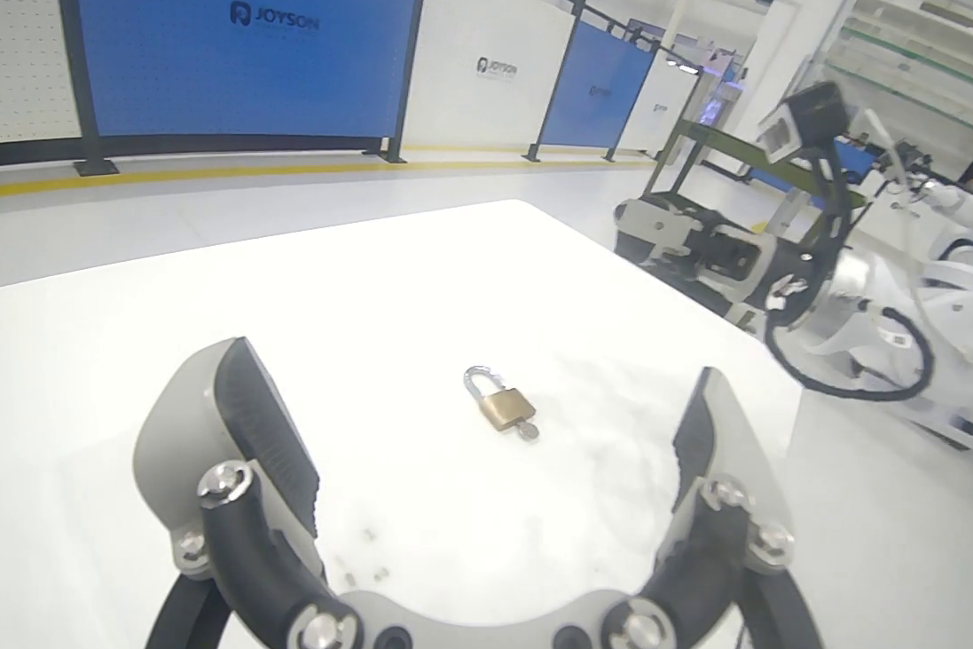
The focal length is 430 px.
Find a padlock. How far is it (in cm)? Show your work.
Pixel: (506, 407)
Edge pixels: (470, 368), (533, 439)
Apparent size = √((533 - 470)² + (439 - 368)²) = 95 px
Physical size ≈ 9.2 cm
Distance from the camera = focal length · physical size / apparent size = 430 · 9.2 / 95 = 41.6 cm
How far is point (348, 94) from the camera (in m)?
2.093
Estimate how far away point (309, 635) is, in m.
0.057
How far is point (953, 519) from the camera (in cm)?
157.3
